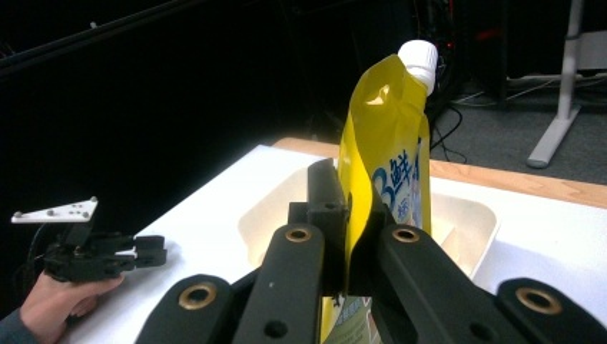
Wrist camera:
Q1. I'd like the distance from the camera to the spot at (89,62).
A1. 93.7 cm.

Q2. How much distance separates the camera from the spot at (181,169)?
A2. 118.5 cm.

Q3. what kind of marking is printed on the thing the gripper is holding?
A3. it has blue lettering that includes a large chinese-style character.

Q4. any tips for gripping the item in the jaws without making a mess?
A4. hold it gently but firmly and keep it upright, since squeezing a soft package too hard could make it leak.

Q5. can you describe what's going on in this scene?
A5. a black gripper is holding a yellow pouch with a white cap over a pale tray on a white-topped table. on the left, a person's hand is near another black device with a white piece on top. the background is mostly dark, with a grey floor and some cables on the right.

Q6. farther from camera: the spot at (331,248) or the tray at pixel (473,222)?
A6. The tray at pixel (473,222).

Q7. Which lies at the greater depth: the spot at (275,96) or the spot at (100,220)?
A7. The spot at (275,96).

